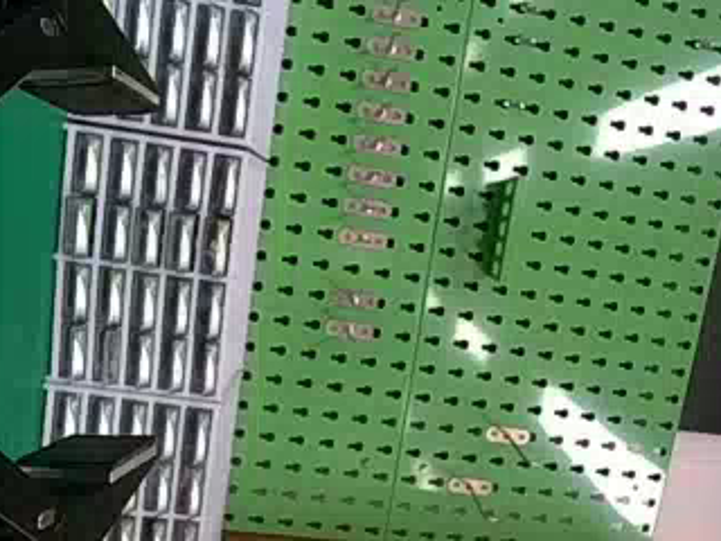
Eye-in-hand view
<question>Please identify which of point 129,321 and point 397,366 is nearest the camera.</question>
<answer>Point 129,321</answer>
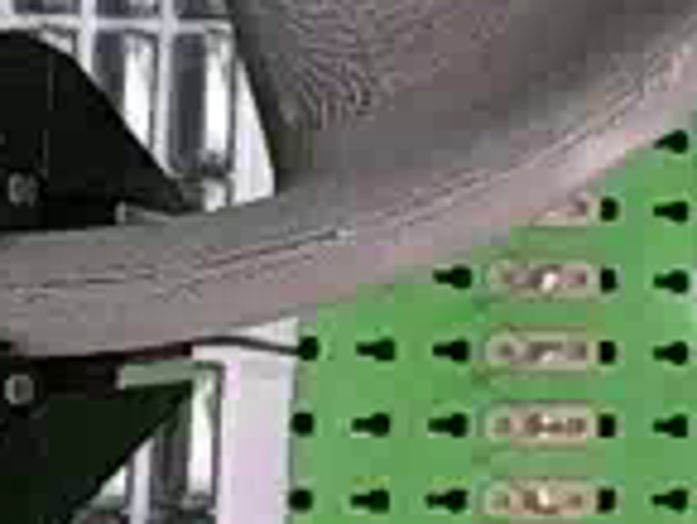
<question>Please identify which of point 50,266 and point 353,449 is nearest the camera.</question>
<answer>Point 50,266</answer>
